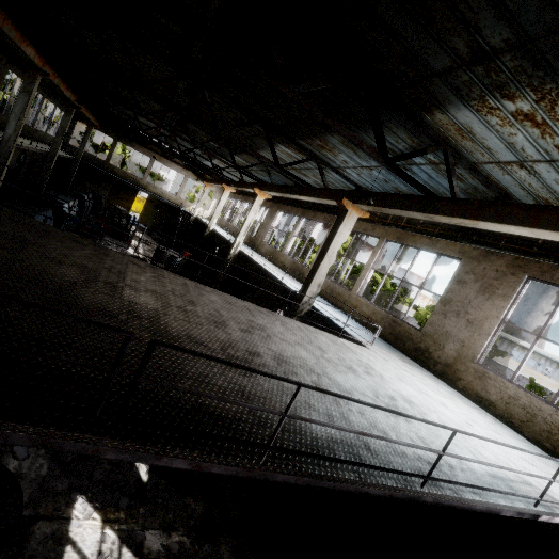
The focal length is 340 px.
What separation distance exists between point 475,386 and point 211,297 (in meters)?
7.43

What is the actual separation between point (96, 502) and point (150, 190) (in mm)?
37525

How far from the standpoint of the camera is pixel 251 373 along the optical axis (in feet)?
13.0

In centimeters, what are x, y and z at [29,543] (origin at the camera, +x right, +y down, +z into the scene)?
(-369, 389, 484)

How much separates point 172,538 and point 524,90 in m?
9.83

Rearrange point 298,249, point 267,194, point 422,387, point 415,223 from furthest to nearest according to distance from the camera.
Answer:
point 298,249 → point 267,194 → point 415,223 → point 422,387

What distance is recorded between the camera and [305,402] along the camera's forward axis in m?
3.94

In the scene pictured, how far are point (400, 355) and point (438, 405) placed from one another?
398cm

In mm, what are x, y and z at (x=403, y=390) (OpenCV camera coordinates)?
(2391, 2160, 6732)

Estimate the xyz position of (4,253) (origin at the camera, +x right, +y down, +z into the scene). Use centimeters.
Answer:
(-318, -30, 379)

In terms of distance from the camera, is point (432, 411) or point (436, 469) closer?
point (436, 469)

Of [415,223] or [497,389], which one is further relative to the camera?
[415,223]

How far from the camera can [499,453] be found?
580 cm

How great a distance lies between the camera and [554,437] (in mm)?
7541

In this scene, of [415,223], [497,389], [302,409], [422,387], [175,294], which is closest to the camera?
[302,409]

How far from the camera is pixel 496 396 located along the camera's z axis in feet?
28.7

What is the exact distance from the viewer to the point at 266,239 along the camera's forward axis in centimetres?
2546

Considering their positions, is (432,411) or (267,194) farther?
(267,194)

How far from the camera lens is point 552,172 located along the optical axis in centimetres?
778

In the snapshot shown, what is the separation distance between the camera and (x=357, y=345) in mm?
9082

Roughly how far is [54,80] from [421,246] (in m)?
20.0

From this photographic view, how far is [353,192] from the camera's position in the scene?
38.8 ft

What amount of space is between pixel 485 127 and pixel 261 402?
742 cm
